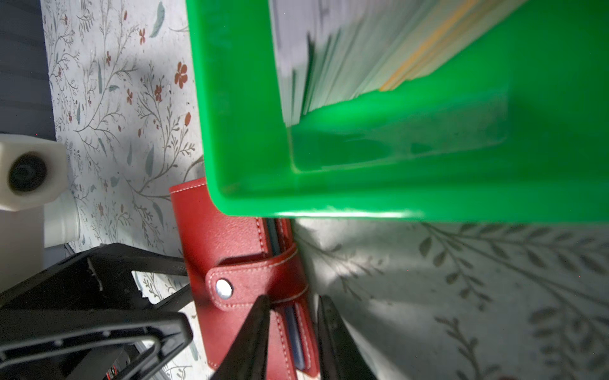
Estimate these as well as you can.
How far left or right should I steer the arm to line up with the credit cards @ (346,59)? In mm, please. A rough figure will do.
right: 13

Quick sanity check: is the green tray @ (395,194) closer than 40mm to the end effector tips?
No

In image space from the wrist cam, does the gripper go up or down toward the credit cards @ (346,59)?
up

